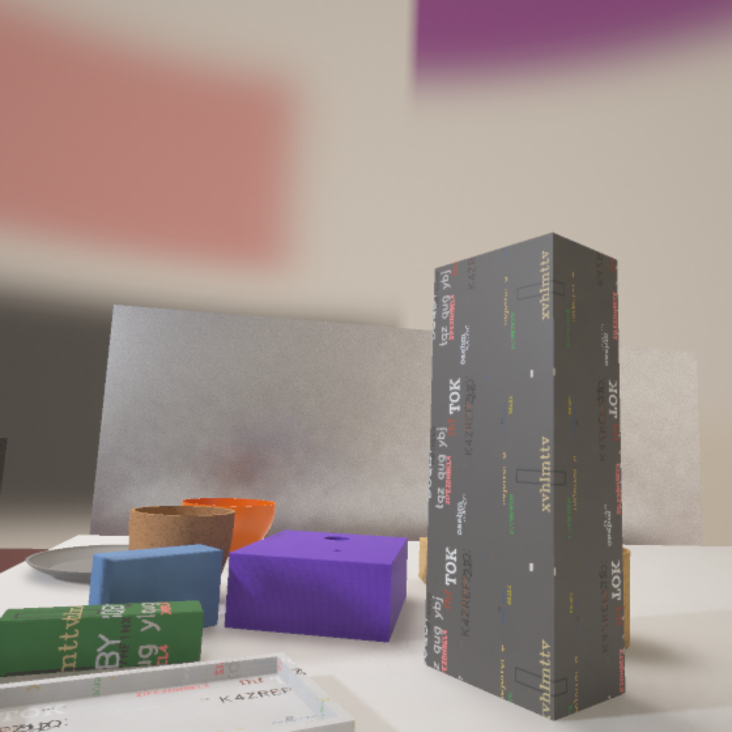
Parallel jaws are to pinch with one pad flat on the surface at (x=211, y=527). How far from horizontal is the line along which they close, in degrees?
2
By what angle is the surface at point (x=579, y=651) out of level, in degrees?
90
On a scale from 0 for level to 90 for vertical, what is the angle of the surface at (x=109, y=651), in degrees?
90
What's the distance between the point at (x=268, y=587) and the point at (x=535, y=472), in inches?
8.6
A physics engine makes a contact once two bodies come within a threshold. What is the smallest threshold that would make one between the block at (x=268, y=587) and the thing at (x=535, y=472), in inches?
1.8
